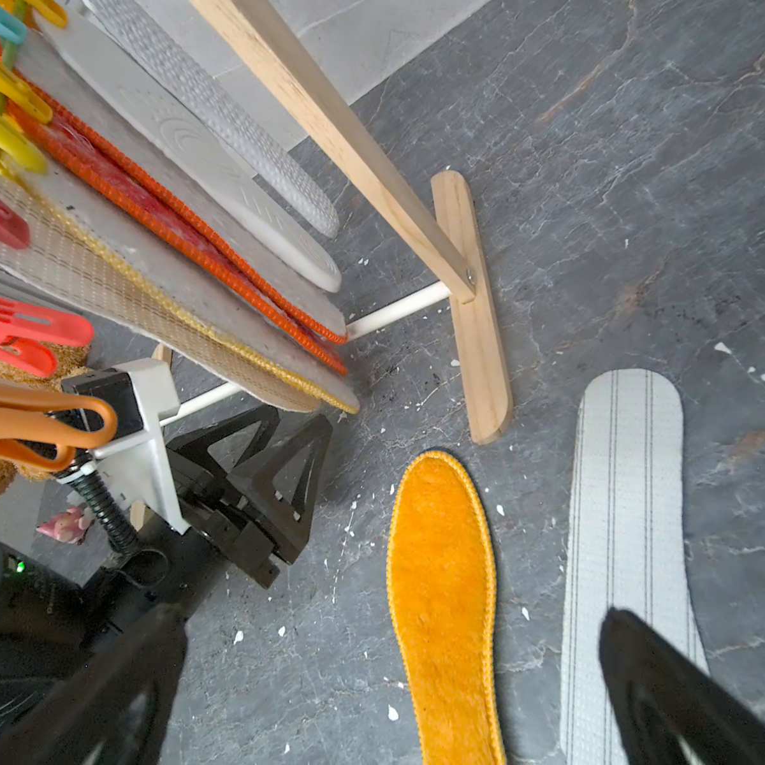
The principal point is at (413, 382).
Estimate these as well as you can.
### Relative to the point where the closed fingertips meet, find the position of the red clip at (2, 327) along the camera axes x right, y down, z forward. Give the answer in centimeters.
(-13.4, -6.8, 4.9)

